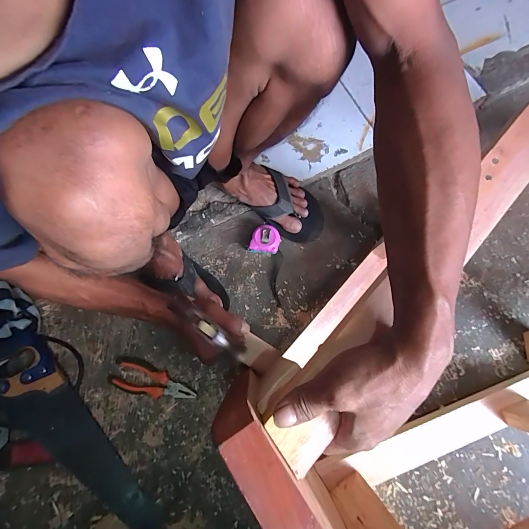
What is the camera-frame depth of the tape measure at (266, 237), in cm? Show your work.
Opposite edges: (250, 240), (281, 240)
Real span parallel to the image plane ≈ 6.6 cm
Apparent span = 281 - 250 = 31 px
Focal length ≈ 300 px
Distance = focal length * real span / apparent span = 300 * 6.6 / 31 = 63.9 cm
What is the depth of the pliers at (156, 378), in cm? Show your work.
Opposite edges: (116, 360), (197, 396)
Real span parallel to the image plane ≈ 16.5 cm
Apparent span = sqrt((197 - 116)^2 + (396 - 360)^2) = 89 px
Distance = focal length * real span / apparent span = 300 * 16.5 / 89 = 55.6 cm
